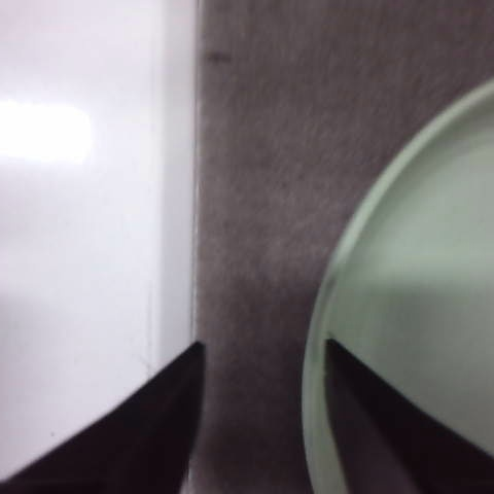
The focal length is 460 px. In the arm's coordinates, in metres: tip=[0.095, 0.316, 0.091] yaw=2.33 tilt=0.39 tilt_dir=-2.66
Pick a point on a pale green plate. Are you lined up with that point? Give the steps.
Pale green plate: at (453, 287)
Spot straight below the gripper: (244, 314)
Gap right in the image ~ 0.089 m
Gap up in the image ~ 0.012 m
Image right, in the arm's axes = (cos(yaw), sin(yaw)) = (cos(2.33), sin(2.33)) = (-0.688, 0.725)
Image up, in the arm's axes = (-sin(yaw), cos(yaw)) = (-0.725, -0.688)
Move = gap right * image right + gap up * image up = 0.089 * (-0.688, 0.725) + 0.012 * (-0.725, -0.688) = (-0.070, 0.056) m
Goal = tip + move = (0.095, 0.316) + (-0.070, 0.056) = (0.025, 0.372) m
Length of the move = sqrt((-0.070)**2 + 0.056**2) = 0.090 m
Lined up (within 0.02 m)? 0.090 >= 0.02, so no
